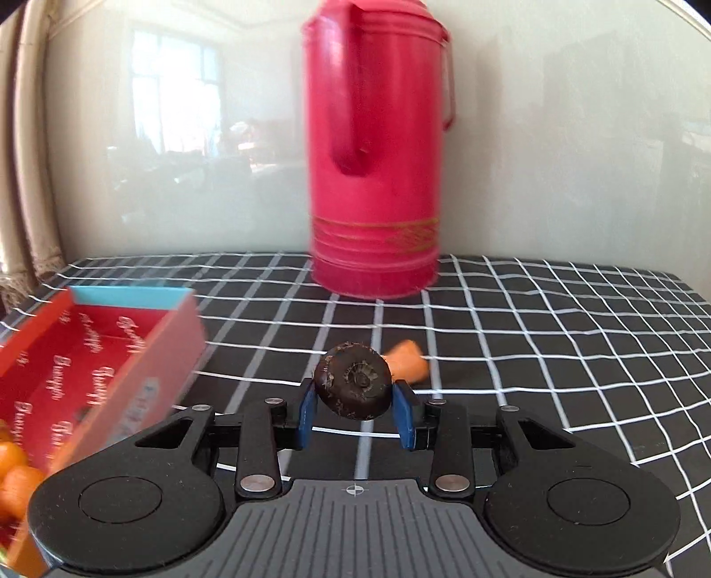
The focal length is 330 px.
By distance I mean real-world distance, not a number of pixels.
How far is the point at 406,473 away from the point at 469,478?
114 mm

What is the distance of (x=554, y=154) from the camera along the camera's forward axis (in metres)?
0.356

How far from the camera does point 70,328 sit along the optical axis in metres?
0.239

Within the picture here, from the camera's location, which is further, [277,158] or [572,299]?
[277,158]

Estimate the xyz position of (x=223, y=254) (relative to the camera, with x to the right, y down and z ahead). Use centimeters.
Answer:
(-18.4, -7.4, 43.9)

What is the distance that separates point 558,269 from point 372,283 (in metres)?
0.266

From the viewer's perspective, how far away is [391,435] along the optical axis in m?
0.188

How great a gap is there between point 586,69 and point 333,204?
0.416 m

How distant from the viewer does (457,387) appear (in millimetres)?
218

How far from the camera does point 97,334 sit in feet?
0.864

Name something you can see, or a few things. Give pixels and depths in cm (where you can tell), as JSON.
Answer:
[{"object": "tall red thermos", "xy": [378, 156], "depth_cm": 26.1}, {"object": "checked tablecloth", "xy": [511, 338], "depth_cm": 26.5}, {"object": "dark brown water chestnut", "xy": [353, 383]}, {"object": "red box", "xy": [102, 369], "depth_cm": 22.5}]

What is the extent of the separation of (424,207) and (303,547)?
301mm

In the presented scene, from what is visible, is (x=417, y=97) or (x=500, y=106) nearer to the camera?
(x=417, y=97)

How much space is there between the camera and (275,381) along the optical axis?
229 mm

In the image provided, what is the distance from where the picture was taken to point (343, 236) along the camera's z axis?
1.012 ft

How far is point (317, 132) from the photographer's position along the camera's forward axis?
27.2 cm

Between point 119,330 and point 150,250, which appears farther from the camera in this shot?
point 150,250

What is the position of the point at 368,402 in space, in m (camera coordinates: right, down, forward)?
(0.005, 0.037, 0.125)
